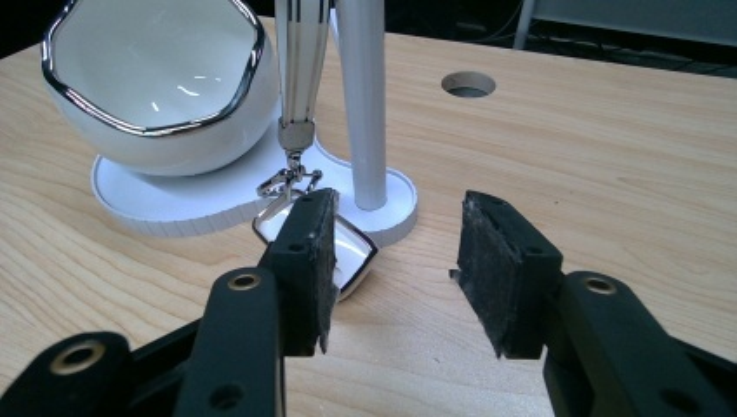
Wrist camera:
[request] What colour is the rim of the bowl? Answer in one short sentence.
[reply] The rim of the bowl is shiny silver.
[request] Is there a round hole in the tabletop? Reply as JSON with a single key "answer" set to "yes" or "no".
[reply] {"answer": "yes"}
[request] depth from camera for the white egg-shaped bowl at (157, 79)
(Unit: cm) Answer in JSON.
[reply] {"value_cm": 27.2}
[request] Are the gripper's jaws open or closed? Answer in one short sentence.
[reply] The gripper's jaws are open.
